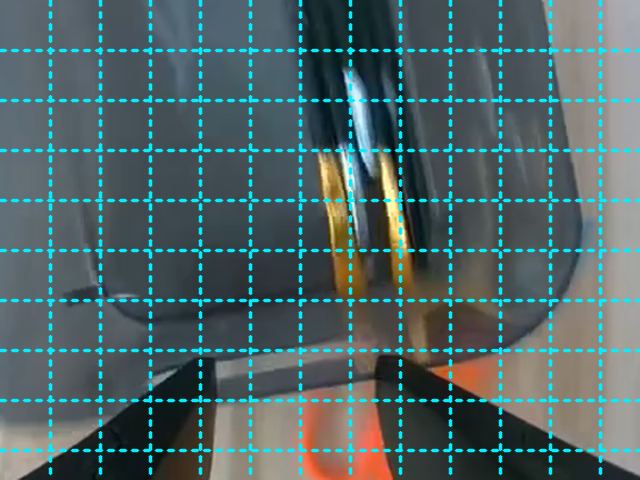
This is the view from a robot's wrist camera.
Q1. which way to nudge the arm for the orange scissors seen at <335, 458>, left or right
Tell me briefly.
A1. Right!

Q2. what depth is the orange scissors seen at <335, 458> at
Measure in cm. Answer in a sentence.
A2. The orange scissors seen at <335, 458> sit about 19cm away.

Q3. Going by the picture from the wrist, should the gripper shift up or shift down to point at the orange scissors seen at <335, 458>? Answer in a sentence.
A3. I'd say down.

